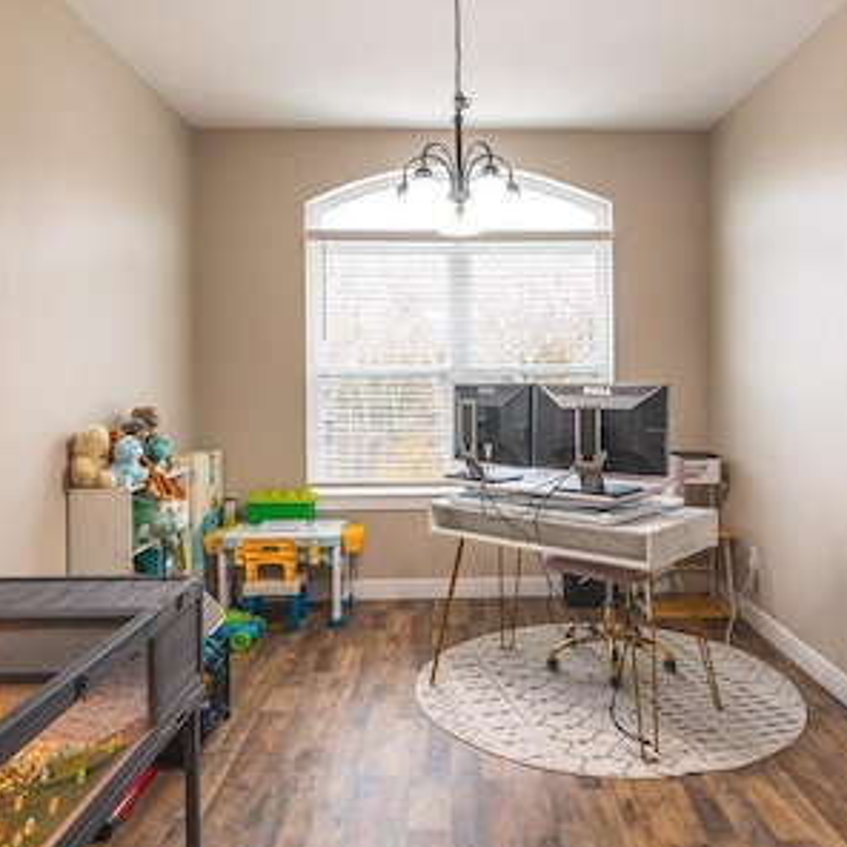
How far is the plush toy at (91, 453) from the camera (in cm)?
308.8
